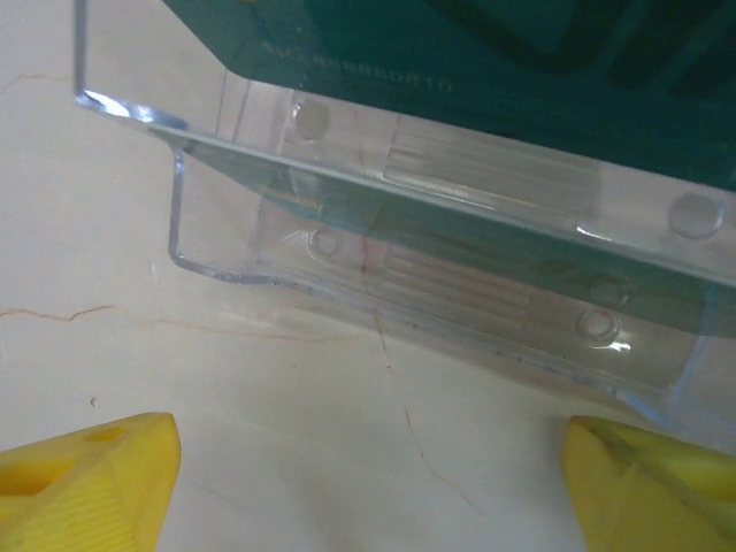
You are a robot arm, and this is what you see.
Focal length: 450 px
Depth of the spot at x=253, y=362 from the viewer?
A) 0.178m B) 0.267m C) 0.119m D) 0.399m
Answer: C)
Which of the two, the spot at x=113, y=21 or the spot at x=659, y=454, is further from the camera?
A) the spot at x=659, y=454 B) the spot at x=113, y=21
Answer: B)
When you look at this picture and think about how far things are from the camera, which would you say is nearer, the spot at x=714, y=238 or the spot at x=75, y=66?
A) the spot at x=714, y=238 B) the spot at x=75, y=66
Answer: A)
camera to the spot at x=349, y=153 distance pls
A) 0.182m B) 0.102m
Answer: B)
